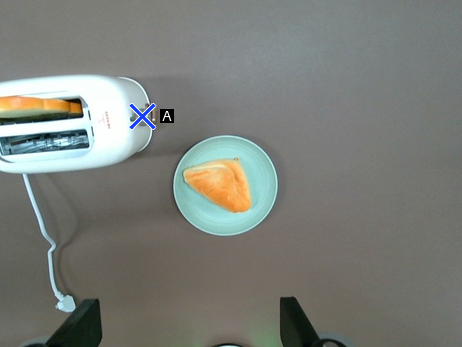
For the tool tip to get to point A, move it 90 mm left, 121 mm up and 286 mm forward.
